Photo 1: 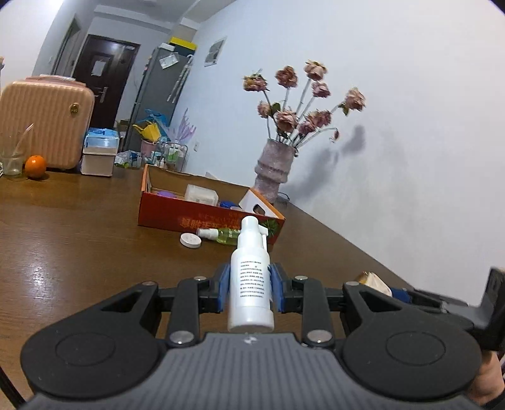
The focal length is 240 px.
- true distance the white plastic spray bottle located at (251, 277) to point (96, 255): 292 mm.
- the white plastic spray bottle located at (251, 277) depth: 126 mm.
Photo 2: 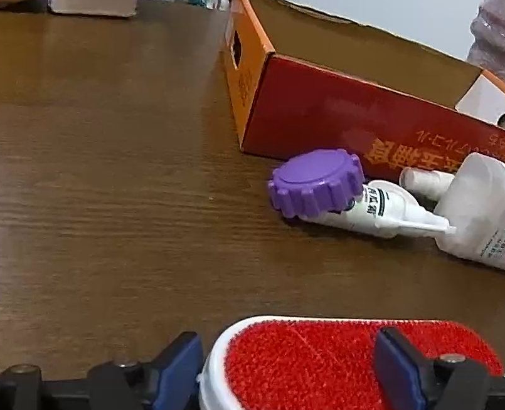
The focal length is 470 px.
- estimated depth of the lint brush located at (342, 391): 136 mm.
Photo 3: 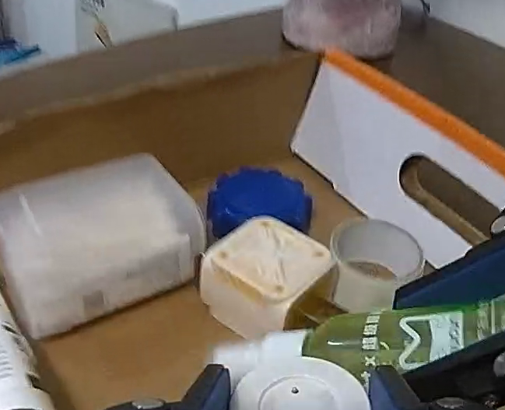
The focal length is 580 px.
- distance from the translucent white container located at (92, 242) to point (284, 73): 149 mm.
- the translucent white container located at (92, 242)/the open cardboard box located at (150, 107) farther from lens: The open cardboard box.
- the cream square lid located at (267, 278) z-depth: 227 mm.
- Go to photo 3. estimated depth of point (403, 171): 296 mm.
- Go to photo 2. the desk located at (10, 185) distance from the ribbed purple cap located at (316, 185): 163 mm.
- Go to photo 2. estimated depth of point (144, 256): 214 mm.
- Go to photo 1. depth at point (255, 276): 128 mm.
